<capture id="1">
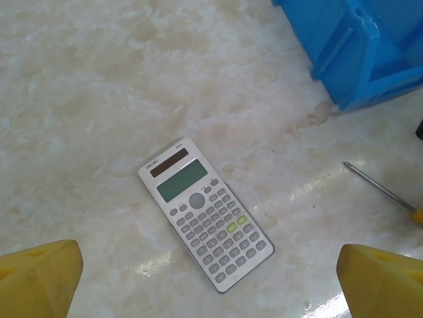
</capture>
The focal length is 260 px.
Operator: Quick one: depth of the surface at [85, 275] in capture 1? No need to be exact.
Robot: 29 centimeters
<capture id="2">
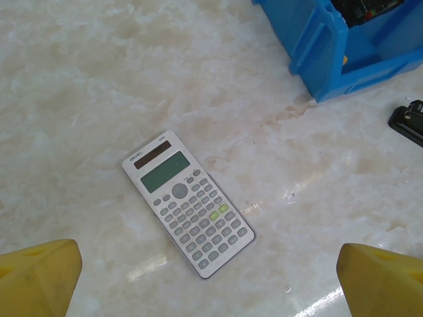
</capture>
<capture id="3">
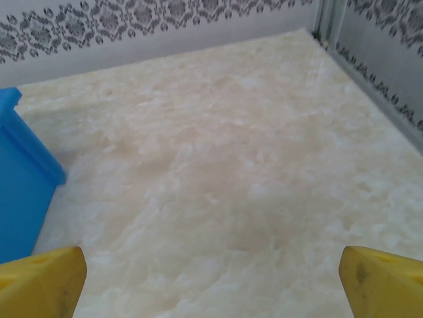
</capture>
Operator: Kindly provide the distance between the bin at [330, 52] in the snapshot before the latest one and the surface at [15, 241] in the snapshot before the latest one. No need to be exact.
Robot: 42 centimeters
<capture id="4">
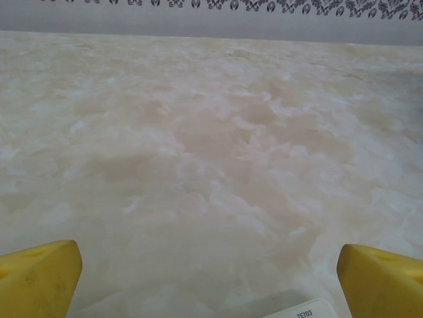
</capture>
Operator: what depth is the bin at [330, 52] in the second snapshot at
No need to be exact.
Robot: 28 centimeters
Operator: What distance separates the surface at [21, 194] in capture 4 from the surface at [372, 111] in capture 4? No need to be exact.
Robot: 35 centimeters
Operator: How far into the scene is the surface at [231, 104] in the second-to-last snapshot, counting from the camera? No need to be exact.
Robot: 37 centimeters
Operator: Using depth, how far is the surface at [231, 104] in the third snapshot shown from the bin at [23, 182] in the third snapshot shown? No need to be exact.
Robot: 27 centimeters
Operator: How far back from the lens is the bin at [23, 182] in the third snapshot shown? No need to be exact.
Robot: 26 centimeters
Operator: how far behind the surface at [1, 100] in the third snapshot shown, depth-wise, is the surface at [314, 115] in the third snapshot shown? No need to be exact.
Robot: 10 centimeters
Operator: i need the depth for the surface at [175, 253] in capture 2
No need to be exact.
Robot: 30 centimeters
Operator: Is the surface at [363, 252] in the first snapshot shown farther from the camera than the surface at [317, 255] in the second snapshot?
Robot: no
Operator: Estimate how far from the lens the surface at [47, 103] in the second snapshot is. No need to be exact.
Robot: 35 centimeters
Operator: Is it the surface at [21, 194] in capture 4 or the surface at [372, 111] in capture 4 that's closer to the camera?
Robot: the surface at [21, 194] in capture 4
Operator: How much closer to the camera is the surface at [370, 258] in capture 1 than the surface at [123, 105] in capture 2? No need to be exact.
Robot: 28 centimeters
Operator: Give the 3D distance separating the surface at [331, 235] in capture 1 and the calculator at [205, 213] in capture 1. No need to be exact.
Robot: 15 centimeters
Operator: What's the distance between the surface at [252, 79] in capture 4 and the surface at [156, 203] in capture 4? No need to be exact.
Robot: 21 centimeters
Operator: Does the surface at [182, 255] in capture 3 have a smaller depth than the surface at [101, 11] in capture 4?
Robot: yes
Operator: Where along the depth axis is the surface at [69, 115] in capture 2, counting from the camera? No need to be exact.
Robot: 35 centimeters
